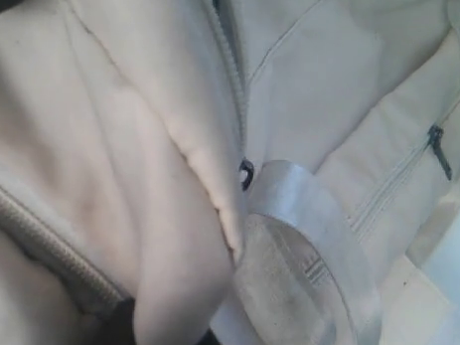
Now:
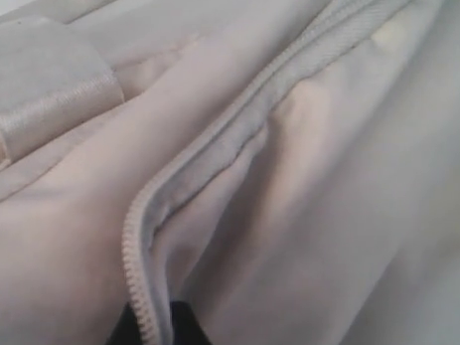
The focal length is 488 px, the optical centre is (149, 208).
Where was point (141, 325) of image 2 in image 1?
on the gripper
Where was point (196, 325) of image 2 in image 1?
on the gripper
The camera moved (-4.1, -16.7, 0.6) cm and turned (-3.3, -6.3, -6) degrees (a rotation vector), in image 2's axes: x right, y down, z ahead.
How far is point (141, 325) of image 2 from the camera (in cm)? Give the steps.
Same point in image 1: it moves with the camera, so can't triangulate
Depth ≈ 10.2 cm
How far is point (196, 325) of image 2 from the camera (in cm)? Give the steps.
Same point in image 1: it moves with the camera, so can't triangulate
Depth ≈ 10.2 cm
